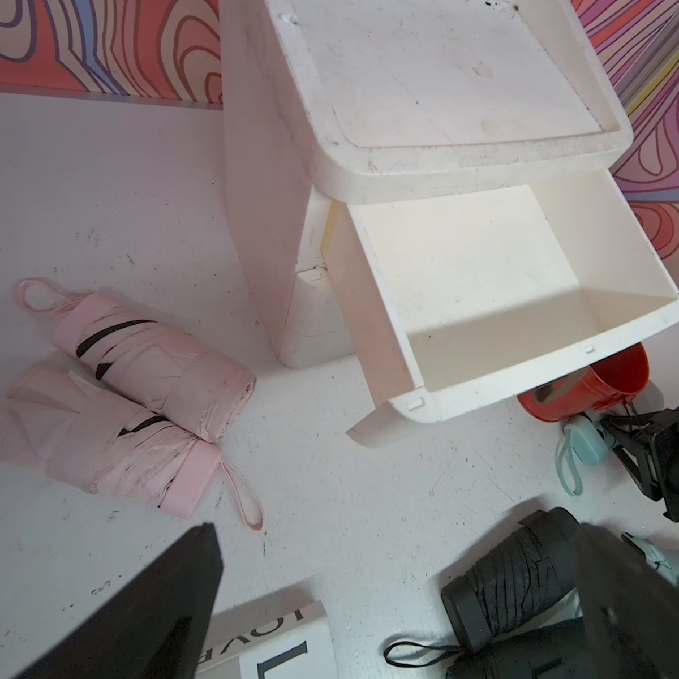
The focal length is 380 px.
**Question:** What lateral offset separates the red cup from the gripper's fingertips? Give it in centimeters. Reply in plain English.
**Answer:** 21.8 cm right.

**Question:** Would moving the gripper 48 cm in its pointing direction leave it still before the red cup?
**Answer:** no

